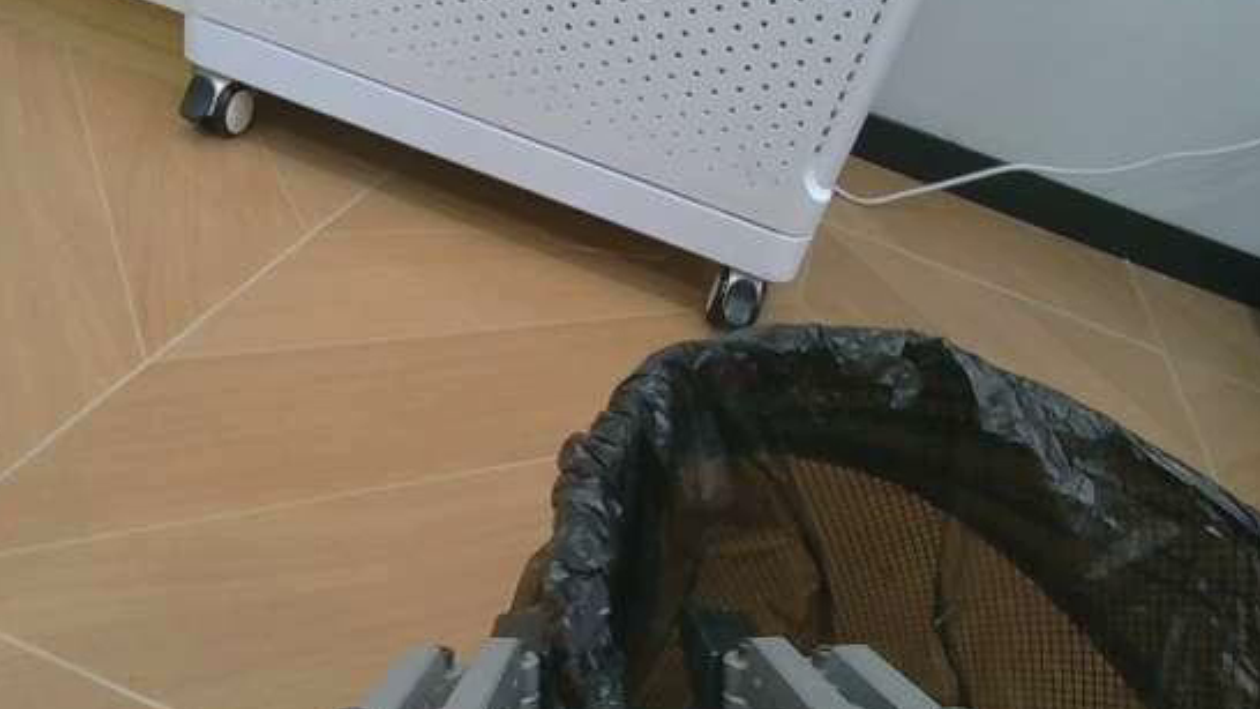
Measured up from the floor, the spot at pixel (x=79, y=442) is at 0.0 cm.
